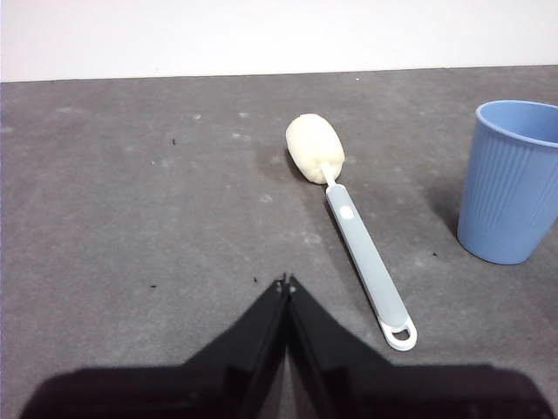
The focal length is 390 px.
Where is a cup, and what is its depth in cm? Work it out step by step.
Position in the image: (508, 211)
Edge pixels: (502, 263), (524, 101)
Size in pixels = √((524 − 502)² + (263 − 101)²) = 163 px
True size ≈ 12.4 cm
Depth = focal length × true size ÷ size in pixels = 390 × 12.4 ÷ 163 = 29.7 cm
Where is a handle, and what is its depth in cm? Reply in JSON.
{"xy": [394, 319], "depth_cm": 24.8}
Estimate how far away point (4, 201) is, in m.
0.365
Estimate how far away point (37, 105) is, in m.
0.569
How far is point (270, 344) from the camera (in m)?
0.095
